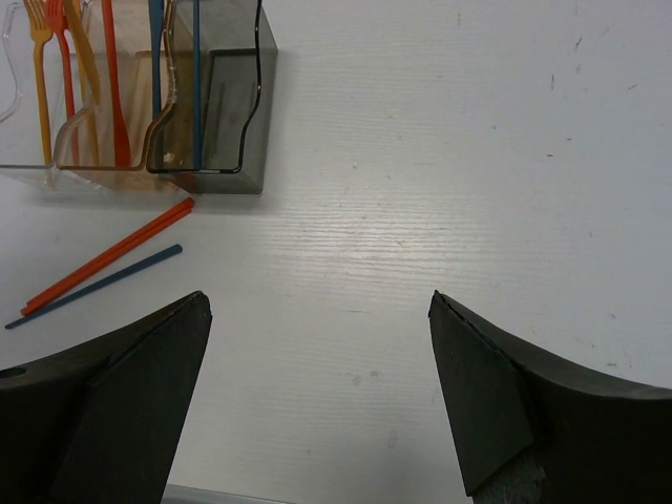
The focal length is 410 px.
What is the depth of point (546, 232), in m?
0.327
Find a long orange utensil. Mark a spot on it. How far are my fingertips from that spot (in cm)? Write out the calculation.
Where the fingertips would meet: at (319, 304), depth ≈ 14.9 cm
Long orange utensil: at (181, 210), depth ≈ 37.7 cm
Ahead = object depth − fingertip depth = 37.7 − 14.9 = 22.8 cm
Right of the fingertips ≈ -13.7 cm
Down from the fingertips ≈ -6.1 cm
Total distance = √(ahead² + right² + down²) = √(22.8² + (-13.7)² + (-6.1)²) = 27.3 cm
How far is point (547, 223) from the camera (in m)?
0.328
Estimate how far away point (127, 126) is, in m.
0.382
